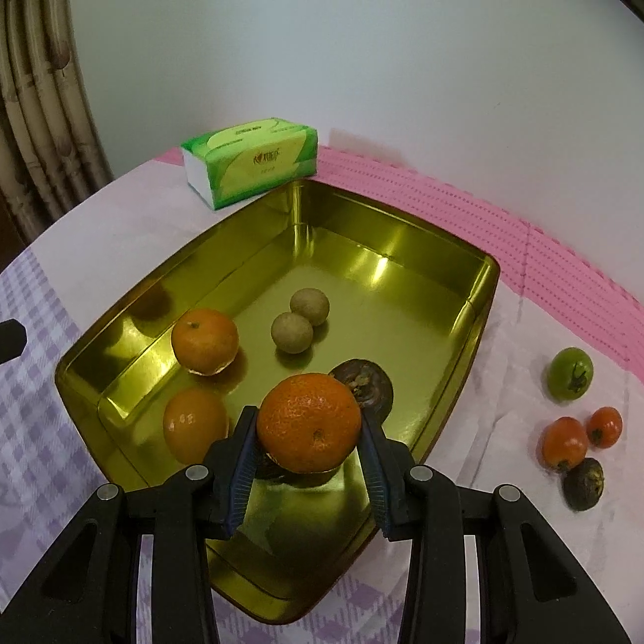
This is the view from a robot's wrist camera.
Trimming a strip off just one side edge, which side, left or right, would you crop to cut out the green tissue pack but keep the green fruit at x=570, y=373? left
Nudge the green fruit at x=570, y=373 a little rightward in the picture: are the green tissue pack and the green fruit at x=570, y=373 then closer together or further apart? further apart
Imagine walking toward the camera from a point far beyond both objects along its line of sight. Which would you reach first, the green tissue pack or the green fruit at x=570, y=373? the green tissue pack
